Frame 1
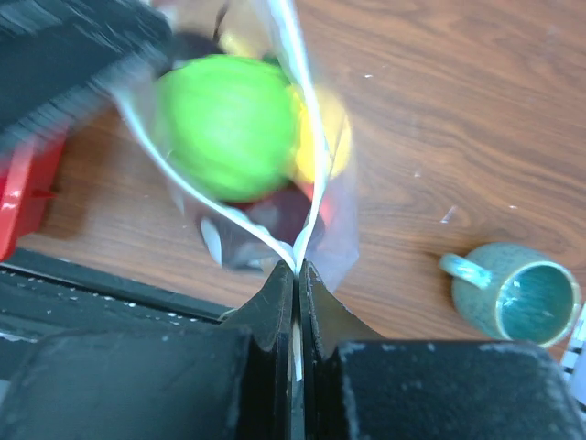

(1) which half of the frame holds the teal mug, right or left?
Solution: right
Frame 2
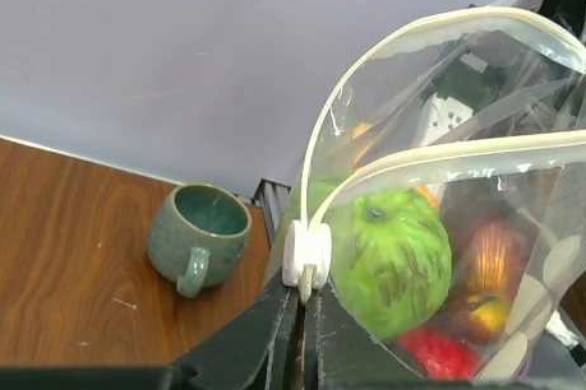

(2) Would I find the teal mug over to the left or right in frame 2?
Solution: left
